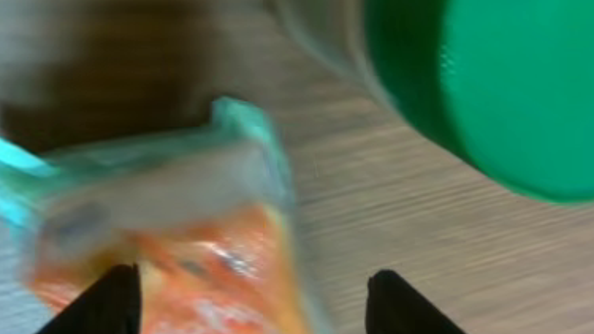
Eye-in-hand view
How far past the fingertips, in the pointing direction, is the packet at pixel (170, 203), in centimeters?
About 1.5 cm along the axis.

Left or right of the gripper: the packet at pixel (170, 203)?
Left, no doubt.

